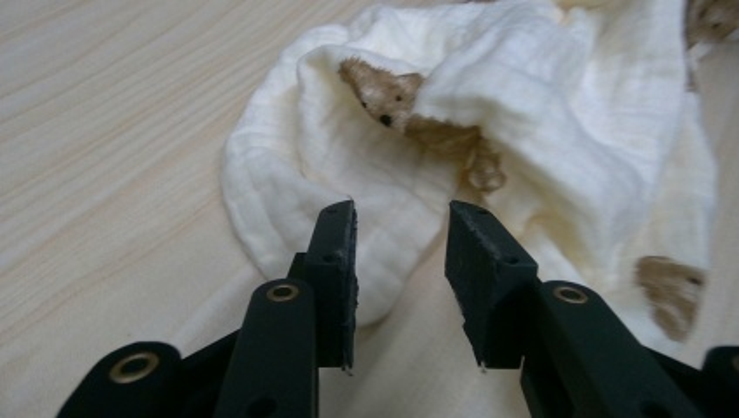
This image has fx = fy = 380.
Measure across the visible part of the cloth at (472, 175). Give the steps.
Physical size ≈ 21.1 cm
Edges: (223, 175), (713, 175)
Size in the image = 713 - 223 = 490 px
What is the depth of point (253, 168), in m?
0.16
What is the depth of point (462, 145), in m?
0.13
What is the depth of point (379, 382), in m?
0.12
